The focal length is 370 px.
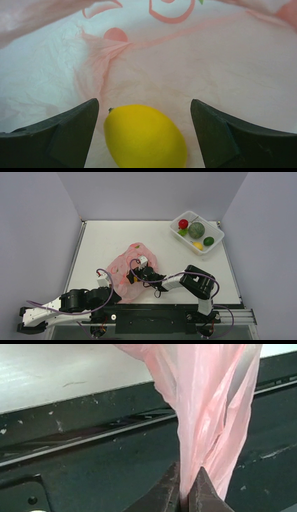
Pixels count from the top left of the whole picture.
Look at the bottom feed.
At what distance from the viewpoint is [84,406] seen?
283mm

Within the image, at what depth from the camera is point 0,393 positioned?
10.15 inches

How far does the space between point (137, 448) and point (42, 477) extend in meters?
0.07

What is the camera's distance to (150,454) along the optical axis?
309 millimetres

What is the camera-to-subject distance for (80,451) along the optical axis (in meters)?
0.29

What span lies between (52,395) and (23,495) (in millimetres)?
73

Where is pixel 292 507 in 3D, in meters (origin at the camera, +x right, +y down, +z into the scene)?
(0.163, 0.090, 0.394)

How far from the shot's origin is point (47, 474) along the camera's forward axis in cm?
27.8

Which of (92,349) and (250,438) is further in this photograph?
(250,438)

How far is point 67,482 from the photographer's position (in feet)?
0.94

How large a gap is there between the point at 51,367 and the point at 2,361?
0.03 m

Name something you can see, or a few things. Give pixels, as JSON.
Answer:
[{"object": "bag", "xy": [216, 391]}]

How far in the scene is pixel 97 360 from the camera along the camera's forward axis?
0.28 metres

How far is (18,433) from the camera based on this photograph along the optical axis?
0.883ft

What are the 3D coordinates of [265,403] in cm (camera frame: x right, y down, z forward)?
(11.6, -2.4, 34.9)

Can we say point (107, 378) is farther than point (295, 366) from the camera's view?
No
